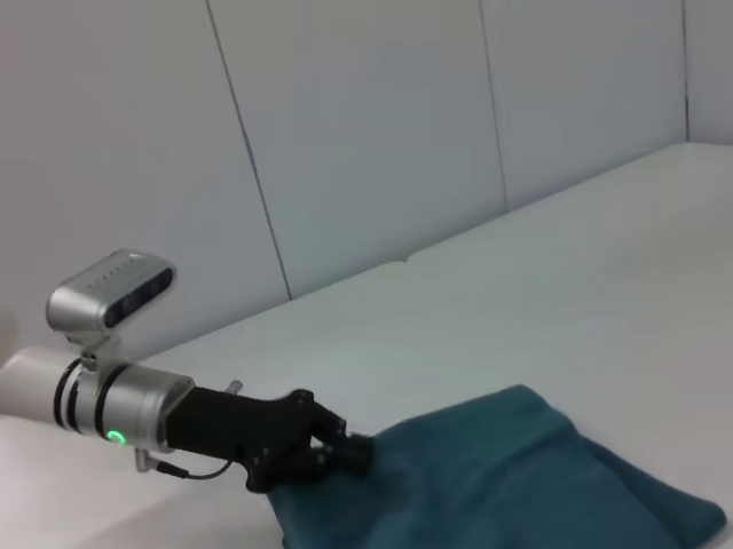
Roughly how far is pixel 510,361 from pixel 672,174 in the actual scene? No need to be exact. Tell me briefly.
About 600 mm.
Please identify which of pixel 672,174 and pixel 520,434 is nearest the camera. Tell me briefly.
It looks like pixel 520,434 is nearer.
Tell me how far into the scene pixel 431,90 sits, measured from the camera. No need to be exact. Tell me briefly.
Maybe 998 mm.
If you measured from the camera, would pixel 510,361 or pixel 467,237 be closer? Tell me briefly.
Pixel 510,361 is closest.
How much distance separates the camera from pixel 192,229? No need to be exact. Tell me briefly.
Approximately 896 mm.
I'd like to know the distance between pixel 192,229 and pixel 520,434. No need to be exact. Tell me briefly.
My estimate is 513 mm.
